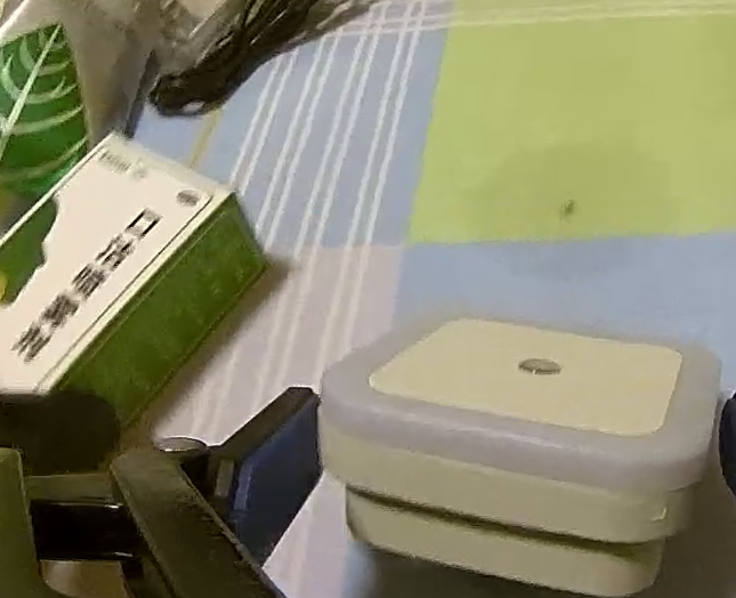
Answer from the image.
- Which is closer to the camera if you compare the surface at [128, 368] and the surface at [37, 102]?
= surface at [128, 368]
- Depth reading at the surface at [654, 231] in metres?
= 0.207
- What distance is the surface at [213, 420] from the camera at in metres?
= 0.206
